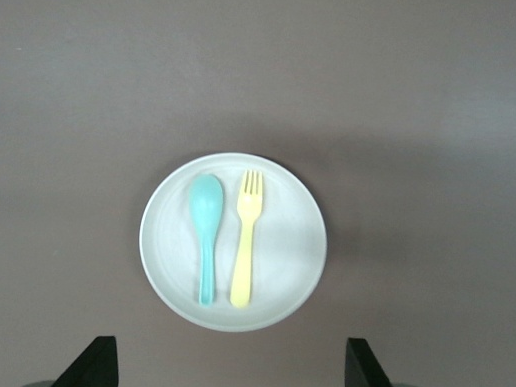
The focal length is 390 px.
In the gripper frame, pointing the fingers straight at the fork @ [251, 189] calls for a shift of 0.5 cm right and 6.9 cm up.
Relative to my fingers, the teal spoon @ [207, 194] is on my left.
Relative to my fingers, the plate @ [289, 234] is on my right.
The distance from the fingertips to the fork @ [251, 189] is 25.8 cm.
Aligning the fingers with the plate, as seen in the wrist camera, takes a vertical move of 2.0 cm up.
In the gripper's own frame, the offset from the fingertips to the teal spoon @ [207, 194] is 4.0 cm left, 6.4 cm up and 23.8 cm forward.
